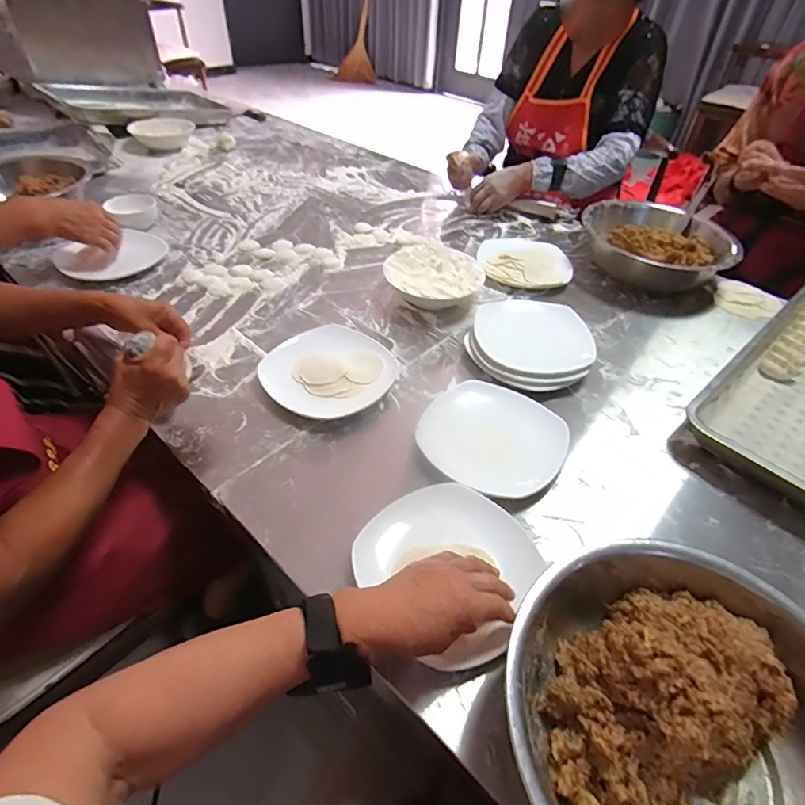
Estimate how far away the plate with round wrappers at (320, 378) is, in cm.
71.5
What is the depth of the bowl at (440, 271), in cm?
87.1
